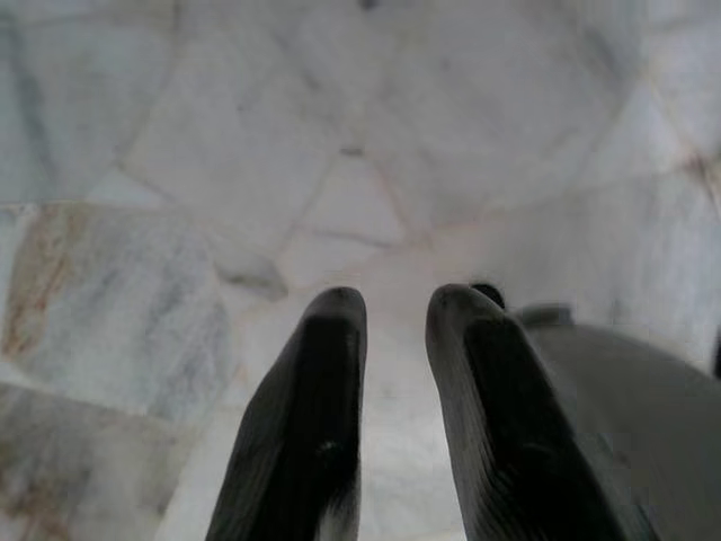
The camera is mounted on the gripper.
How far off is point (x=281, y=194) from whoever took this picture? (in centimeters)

Maybe 71.0 cm.

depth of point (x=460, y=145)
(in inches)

26.2 in or so.

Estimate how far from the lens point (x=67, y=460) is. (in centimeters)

The camera is 78.3 cm from point (x=67, y=460).

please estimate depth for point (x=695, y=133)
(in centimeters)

Point (x=695, y=133) sits about 62.5 cm away.

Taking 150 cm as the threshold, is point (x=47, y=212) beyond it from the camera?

Nope.

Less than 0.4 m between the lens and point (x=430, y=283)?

Nope.

